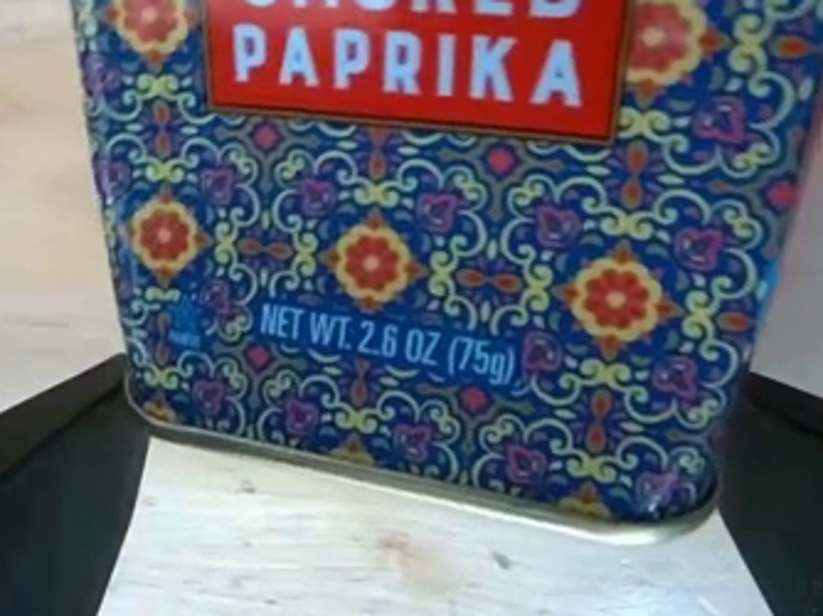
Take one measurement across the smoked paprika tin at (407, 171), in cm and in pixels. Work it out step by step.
Physical span ≈ 6.7 cm
Opposite edges: (94, 171), (802, 171)
Span in the image = 802 − 94 = 708 px
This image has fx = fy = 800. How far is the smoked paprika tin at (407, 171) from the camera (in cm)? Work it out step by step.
Depth = focal length × physical span / span in the image = 800 × 6.7 / 708 = 7.6 cm
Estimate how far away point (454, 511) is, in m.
0.14
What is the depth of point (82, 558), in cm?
8.6
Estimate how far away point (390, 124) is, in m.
0.07
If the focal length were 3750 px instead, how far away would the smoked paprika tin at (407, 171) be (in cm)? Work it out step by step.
Depth = focal length × physical span / span in the image = 3750 × 6.7 / 708 = 35.5 cm
